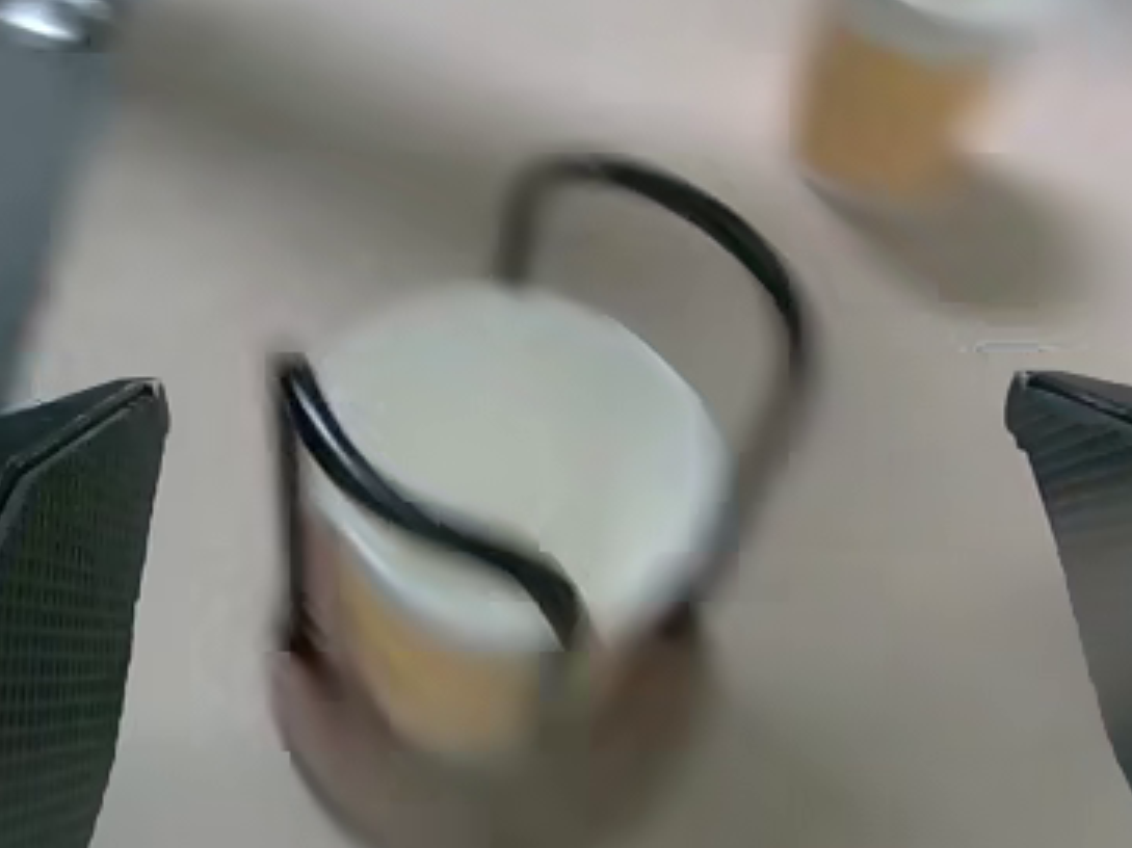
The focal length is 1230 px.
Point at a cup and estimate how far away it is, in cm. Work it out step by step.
Position in the image: (902, 85)
Edges: (825, 1), (992, 85)
Size in pixels = √((992 - 825)² + (85 - 1)²) = 187 px
Actual size ≈ 5.5 cm
Distance from the camera = focal length · actual size / size in pixels = 1230 · 5.5 / 187 = 36.2 cm
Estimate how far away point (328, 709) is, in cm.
28.2
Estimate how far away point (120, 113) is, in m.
0.41
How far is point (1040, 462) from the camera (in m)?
0.10
